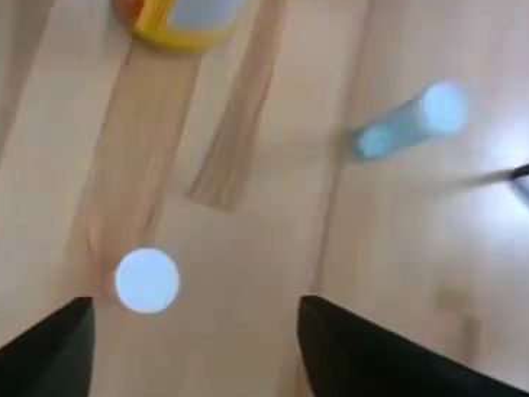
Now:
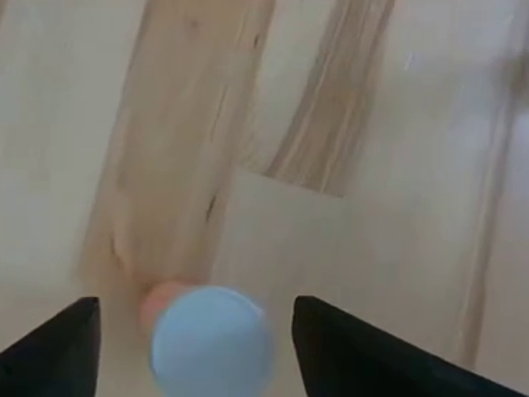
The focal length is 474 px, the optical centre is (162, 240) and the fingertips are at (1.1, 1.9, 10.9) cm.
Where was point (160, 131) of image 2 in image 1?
[119, 166]
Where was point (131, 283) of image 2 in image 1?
[99, 262]
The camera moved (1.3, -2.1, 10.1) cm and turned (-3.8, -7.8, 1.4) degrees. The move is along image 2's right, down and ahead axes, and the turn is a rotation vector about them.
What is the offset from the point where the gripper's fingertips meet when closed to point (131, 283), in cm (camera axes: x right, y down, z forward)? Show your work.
Match in image 1: (99, 262)
Lens distortion: small
With the camera's turn undone = (99, 262) rotated by (3.8, 7.8, -1.4) degrees = (164, 231)
Disparity in y = 231 − 283 = -52 px
Pixels from centre = 231 − 240 = -9 px
Depth = (focal length × move down − pixels from centre × move ahead) ÷ disparity = (474 × (-2.1) − (-9) × 10.1) ÷ (-52) = (-995.4 − (-90.9)) ÷ (-52) = -904.5 ÷ (-52) = 17.4 cm
Right of the camera = (x − centre x) × depth ÷ focal length = (131 − 162) × 17.4 ÷ 474 = -1.1 cm
Down from the camera = (y − centre y) × depth ÷ focal length = (283 − 240) × 17.4 ÷ 474 = 1.6 cm
From the fingertips = (right, down, depth) − fingertips = (-1.1, 1.6, 17.4) − (1.1, 1.9, 10.9) = (-2.2, -0.3, 6.5) cm
Would closing now pinch that exact spot? no
